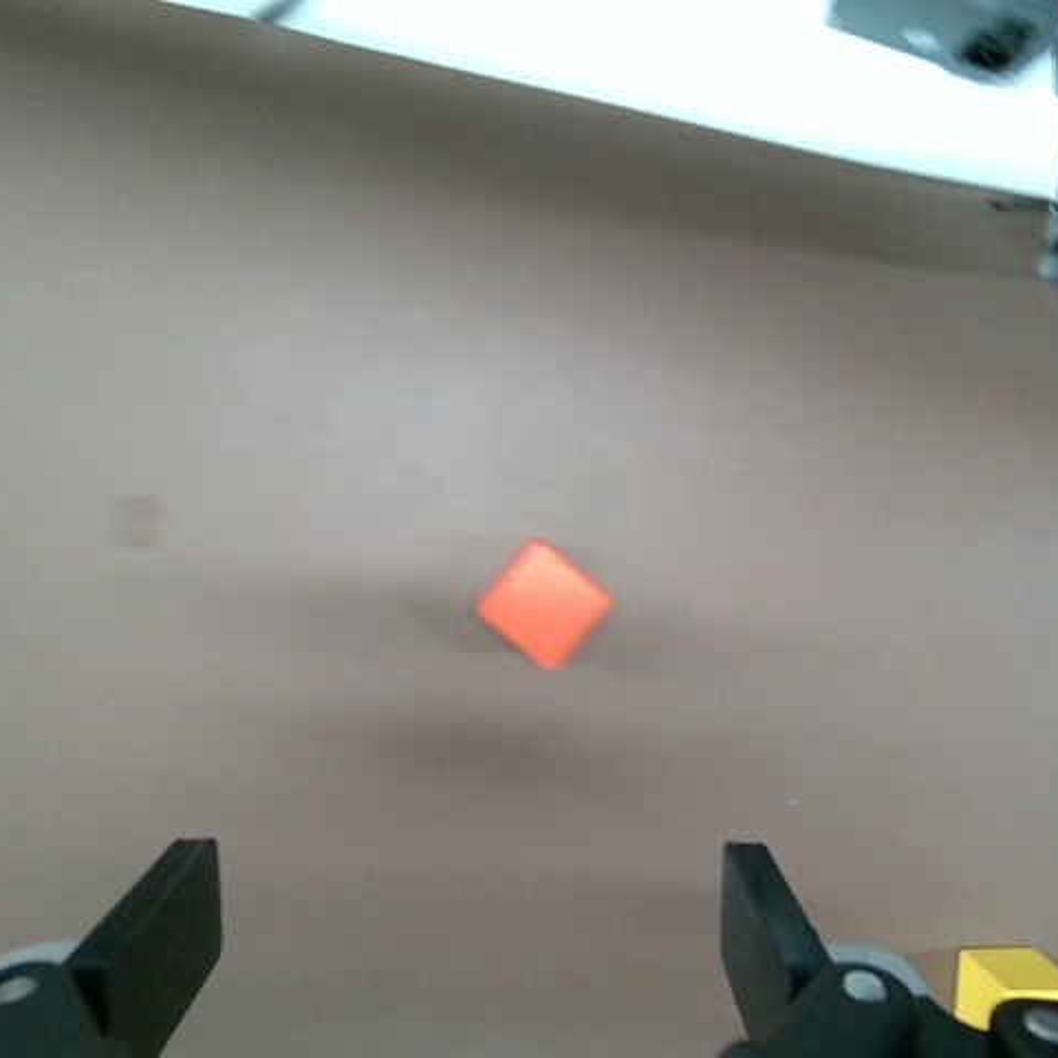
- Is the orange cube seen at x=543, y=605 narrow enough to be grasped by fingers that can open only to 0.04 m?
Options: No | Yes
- No
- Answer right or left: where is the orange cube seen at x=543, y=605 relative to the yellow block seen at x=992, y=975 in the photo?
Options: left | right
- left
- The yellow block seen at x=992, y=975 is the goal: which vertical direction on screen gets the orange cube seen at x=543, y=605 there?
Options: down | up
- down
